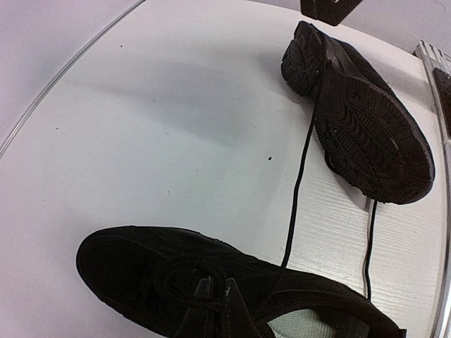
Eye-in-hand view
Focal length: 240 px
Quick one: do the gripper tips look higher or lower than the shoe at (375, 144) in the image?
lower
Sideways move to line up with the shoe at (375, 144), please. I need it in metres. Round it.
0.15 m right
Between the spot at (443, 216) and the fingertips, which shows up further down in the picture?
the fingertips
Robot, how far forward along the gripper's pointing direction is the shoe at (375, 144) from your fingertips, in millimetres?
about 131 mm
